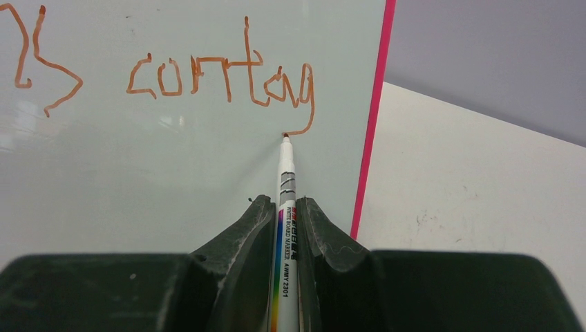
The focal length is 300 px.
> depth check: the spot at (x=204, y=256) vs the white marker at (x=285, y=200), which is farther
The more distant is the white marker at (x=285, y=200).
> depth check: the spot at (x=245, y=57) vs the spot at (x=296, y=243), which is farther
The more distant is the spot at (x=245, y=57).
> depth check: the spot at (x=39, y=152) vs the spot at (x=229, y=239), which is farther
The more distant is the spot at (x=39, y=152).
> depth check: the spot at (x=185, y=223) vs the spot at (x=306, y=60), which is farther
The more distant is the spot at (x=185, y=223).
